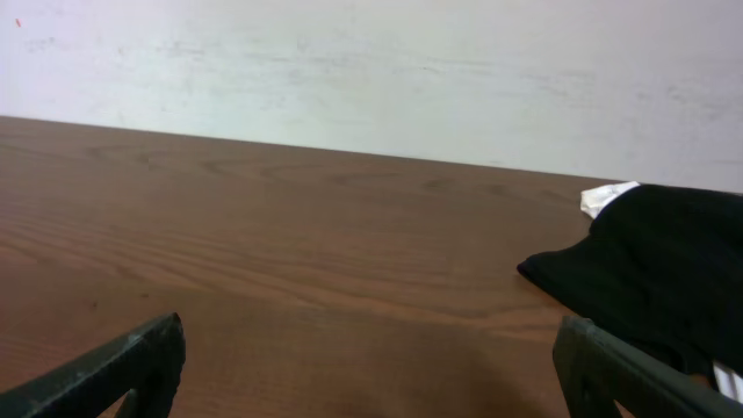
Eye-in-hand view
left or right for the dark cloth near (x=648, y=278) right
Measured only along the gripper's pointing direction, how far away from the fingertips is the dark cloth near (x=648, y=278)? 8.7 in
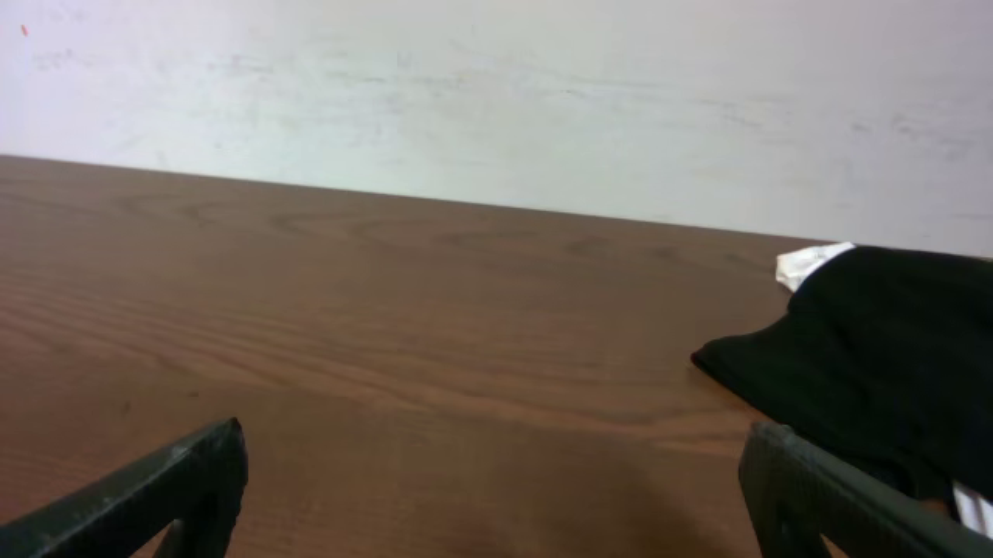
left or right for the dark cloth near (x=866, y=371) right
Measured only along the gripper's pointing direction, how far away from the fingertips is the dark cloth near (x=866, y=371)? 8.7 in
